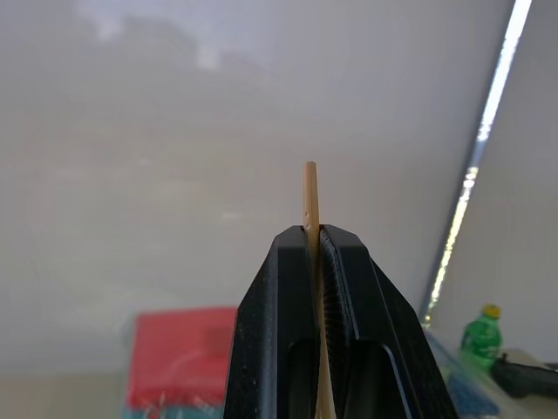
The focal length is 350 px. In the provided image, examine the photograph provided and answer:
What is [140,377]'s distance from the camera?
1.328 feet

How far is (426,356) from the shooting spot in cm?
6.0

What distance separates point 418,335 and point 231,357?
0.112 ft

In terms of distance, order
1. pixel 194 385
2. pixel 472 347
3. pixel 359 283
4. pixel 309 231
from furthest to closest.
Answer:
pixel 472 347, pixel 194 385, pixel 309 231, pixel 359 283

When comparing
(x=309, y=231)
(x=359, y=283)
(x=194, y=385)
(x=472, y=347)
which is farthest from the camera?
(x=472, y=347)

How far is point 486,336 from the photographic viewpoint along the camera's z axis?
2.112 ft

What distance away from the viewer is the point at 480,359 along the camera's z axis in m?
0.644

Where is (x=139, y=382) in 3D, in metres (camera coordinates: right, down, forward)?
(-0.164, 0.203, 0.397)

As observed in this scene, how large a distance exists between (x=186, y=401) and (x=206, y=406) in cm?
2.5

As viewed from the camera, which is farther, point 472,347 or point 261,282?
point 472,347

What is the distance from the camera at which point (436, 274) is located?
838 mm

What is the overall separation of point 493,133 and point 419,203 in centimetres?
23.3

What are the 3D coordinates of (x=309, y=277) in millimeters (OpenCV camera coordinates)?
(6, 14, 69)

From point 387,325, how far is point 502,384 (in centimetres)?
80.5

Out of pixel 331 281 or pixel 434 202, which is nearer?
pixel 331 281

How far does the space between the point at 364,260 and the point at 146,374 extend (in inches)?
16.65

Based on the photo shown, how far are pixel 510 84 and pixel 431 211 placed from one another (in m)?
0.329

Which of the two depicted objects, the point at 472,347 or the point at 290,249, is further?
the point at 472,347

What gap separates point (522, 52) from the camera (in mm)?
746

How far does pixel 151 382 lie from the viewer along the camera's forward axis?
1.306 ft

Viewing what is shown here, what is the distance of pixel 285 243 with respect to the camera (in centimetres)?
8.0

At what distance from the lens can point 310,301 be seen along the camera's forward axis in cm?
6.4

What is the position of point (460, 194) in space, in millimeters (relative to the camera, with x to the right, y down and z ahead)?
(419, -34, 794)
